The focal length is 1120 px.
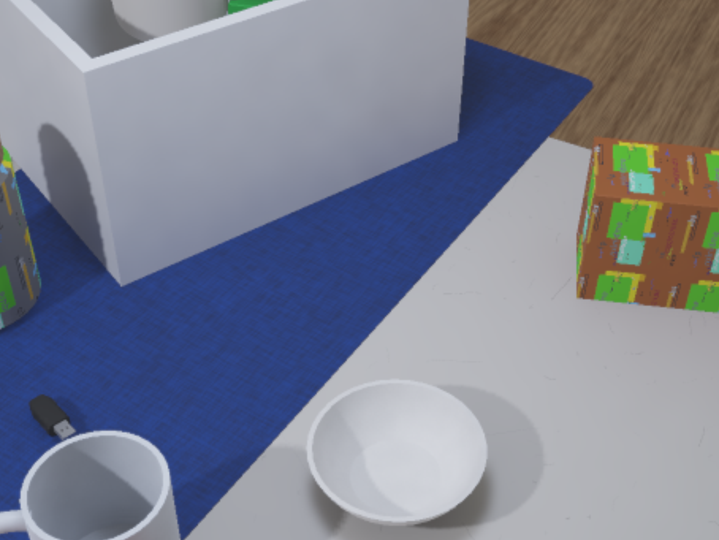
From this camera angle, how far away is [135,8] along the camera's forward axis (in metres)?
0.763

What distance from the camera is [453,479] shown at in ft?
2.106

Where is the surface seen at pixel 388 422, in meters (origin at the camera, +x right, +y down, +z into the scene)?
(0.018, 0.091, 0.671)

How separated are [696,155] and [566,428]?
8.22 inches

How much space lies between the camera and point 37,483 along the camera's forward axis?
1.840 ft

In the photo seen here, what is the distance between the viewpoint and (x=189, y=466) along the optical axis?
659 millimetres

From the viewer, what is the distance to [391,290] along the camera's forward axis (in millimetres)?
772

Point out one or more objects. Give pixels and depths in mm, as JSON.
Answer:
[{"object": "mug", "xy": [92, 509], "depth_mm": 609}, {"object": "bowl", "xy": [396, 452], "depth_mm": 663}, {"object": "box", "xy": [710, 228], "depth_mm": 711}]

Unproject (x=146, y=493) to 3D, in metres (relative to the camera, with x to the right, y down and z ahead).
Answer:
(-0.113, 0.118, 0.599)

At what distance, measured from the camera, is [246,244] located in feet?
2.647

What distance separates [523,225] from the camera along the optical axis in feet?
2.714

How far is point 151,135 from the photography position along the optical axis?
0.715 m
